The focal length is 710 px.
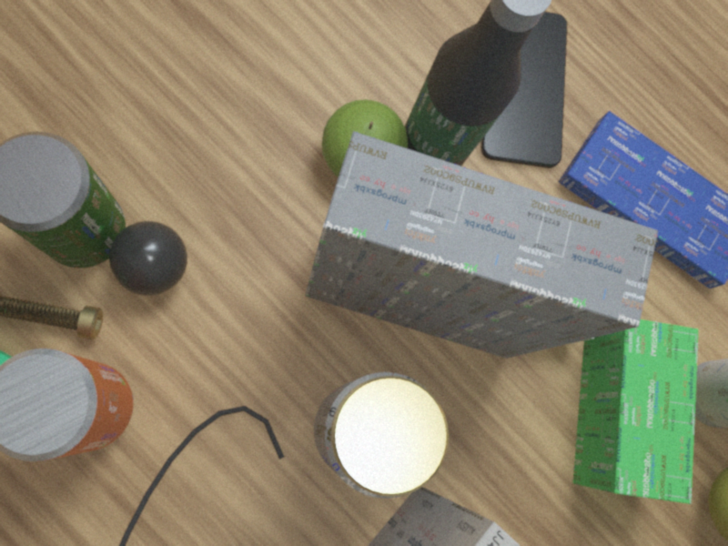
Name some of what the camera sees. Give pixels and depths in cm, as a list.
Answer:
- ball (147, 257): 50.6 cm
- box (475, 255): 36.6 cm
- can (56, 199): 44.0 cm

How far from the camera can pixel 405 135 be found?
1.829 feet

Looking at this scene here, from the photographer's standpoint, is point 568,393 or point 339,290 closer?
point 339,290

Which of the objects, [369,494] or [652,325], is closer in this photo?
[369,494]

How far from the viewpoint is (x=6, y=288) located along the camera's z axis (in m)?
0.543

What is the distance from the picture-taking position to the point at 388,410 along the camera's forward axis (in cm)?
41.4

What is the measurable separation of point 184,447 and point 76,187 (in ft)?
0.691

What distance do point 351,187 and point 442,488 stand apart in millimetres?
294

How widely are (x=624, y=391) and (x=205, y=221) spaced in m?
0.348

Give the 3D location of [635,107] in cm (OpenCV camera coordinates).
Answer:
(24.7, -15.0, 64.2)

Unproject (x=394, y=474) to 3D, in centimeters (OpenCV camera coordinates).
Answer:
(1.8, 11.6, 40.7)

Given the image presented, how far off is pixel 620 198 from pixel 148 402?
0.418 meters

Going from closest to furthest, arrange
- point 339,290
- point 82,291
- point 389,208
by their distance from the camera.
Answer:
point 389,208 < point 339,290 < point 82,291

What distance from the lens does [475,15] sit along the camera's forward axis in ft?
2.101

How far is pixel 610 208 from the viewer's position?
603 mm

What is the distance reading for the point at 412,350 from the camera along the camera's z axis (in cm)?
57.3

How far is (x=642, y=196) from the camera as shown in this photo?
1.971ft

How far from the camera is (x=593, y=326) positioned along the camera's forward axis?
1.298 ft
